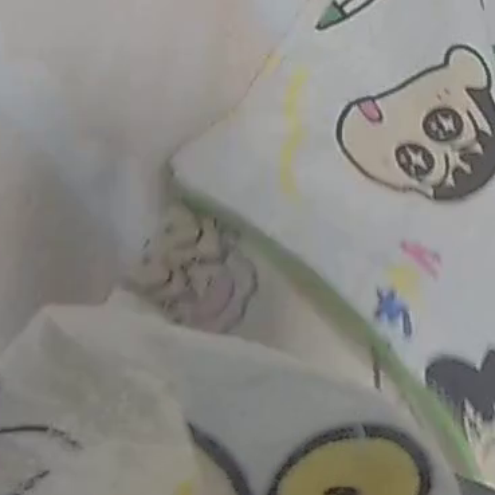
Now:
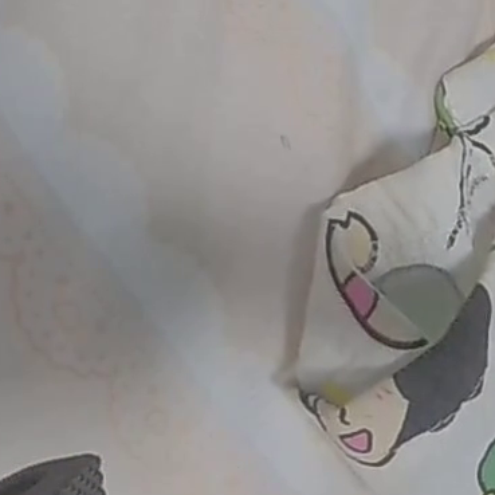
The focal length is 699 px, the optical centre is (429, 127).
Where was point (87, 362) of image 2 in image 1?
out of view
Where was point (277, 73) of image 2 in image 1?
out of view
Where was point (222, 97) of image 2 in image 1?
out of view
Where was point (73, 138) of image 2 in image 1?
out of view
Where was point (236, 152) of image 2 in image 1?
out of view
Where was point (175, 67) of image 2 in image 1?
out of view
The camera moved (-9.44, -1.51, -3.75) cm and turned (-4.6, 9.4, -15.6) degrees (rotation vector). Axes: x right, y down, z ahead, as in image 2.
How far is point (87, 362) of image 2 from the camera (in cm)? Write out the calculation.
In image 1: out of view, so can't triangulate
Depth by eye ≈ 12.6 cm
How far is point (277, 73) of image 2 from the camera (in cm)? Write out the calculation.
In image 1: out of view, so can't triangulate
Depth by eye ≈ 16.4 cm
